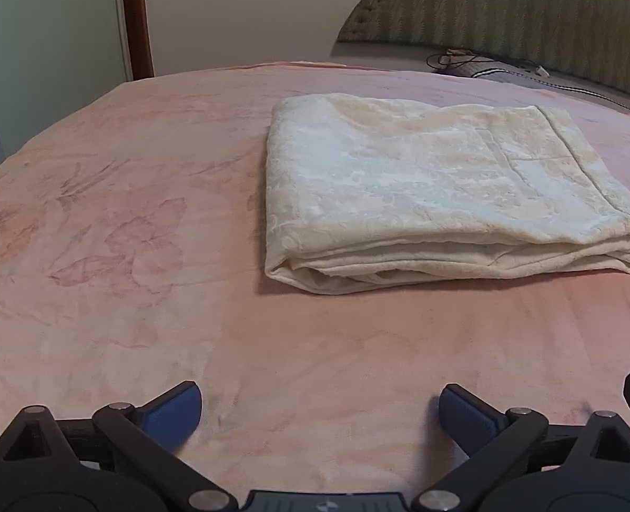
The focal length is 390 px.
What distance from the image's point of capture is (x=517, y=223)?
0.20 meters

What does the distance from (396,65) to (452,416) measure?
4.979 feet

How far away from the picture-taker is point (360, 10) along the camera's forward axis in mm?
1266

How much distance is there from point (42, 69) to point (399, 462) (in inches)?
46.97

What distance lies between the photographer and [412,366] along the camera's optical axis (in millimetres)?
167

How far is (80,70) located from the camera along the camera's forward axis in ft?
3.28

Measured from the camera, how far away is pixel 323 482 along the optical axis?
0.410 feet

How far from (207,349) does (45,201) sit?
0.796ft

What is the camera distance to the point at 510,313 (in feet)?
0.62

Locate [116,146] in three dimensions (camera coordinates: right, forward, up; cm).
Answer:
(-21.3, 38.2, 12.3)

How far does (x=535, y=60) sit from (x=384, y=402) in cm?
165.0

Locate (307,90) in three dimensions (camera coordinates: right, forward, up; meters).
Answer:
(-0.011, 0.531, 0.235)

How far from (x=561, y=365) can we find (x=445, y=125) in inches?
9.27

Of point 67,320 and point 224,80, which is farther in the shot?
point 224,80

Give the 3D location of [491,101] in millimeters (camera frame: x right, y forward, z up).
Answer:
(271, 550, 249)

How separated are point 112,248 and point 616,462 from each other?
0.858 feet

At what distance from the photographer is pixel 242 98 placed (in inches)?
19.74

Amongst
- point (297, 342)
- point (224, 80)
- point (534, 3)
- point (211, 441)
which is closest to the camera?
point (211, 441)

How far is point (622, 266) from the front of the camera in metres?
0.22

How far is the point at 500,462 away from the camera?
0.229 feet

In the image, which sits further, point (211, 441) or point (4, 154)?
point (4, 154)

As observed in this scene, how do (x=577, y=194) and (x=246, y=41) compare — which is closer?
(x=577, y=194)

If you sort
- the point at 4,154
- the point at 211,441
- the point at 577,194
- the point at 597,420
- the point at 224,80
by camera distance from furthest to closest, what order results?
1. the point at 4,154
2. the point at 224,80
3. the point at 577,194
4. the point at 211,441
5. the point at 597,420
